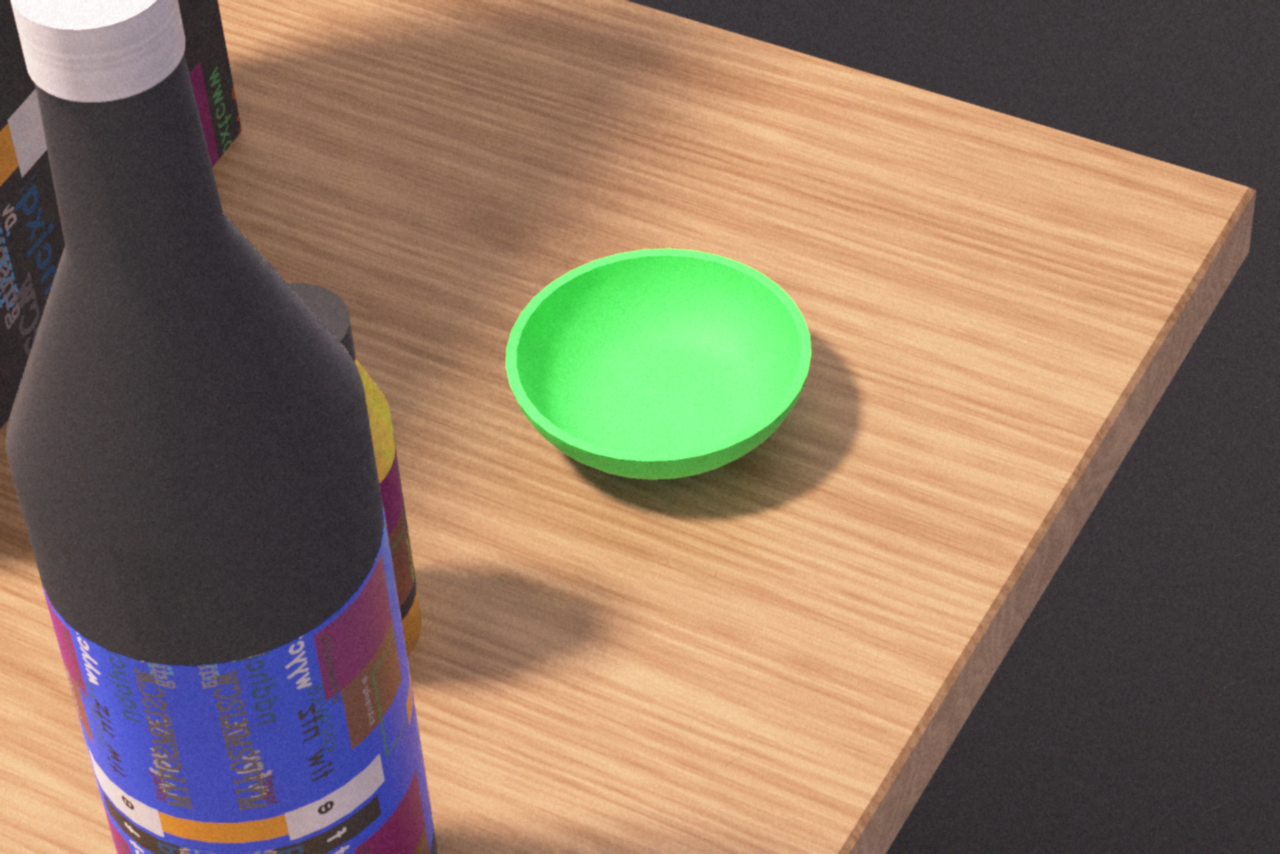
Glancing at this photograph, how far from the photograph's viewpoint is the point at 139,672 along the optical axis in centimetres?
65.8

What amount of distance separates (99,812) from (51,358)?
22.6cm

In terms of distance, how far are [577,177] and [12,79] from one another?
194mm

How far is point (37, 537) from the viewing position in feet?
2.127

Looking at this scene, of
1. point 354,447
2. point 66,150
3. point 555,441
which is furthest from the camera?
point 555,441

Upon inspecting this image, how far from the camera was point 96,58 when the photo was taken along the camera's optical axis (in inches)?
22.33

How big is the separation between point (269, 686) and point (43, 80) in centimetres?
15.1

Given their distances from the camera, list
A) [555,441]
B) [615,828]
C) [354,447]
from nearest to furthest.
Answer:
[354,447]
[615,828]
[555,441]

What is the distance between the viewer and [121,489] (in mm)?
624

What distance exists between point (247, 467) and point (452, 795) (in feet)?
0.695

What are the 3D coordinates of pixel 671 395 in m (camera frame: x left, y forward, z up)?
(-0.009, 0.911, 0.009)

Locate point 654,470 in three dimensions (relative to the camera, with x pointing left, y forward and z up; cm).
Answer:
(-0.4, 86.7, -1.2)

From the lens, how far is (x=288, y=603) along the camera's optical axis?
0.649 metres

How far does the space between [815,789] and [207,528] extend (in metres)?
0.239

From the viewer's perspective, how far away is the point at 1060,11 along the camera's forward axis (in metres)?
1.379

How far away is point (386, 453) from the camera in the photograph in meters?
0.800

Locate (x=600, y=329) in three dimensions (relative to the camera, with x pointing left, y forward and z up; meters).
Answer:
(0.012, 0.924, 0.029)

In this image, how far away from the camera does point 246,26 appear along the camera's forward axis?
1.052m

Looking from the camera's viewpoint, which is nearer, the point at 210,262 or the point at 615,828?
the point at 210,262

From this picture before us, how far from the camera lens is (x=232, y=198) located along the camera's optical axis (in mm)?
989

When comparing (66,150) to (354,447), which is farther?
(354,447)

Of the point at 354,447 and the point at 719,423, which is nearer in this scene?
the point at 354,447

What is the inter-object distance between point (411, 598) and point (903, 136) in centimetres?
25.4
